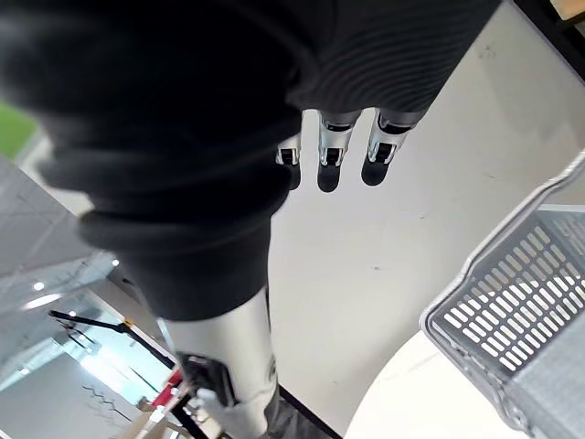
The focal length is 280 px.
What's the distance to pixel (538,123) from the camera position? -> About 0.540 meters.
Give me the difference in range between pixel (548,137) and pixel (83,160), the first being farther. -> About 0.493 meters.
Determine whether pixel (441,153) is located at a distance greater than 0.2 meters from the camera. -> Yes.
What's the camera's distance to pixel (285,394)? -> About 0.627 meters.
depth from camera for pixel (279,355) -> About 0.618 meters.
What's the as-the-crow-flies distance from pixel (548,137) to pixel (441,153)? -> About 0.215 meters.
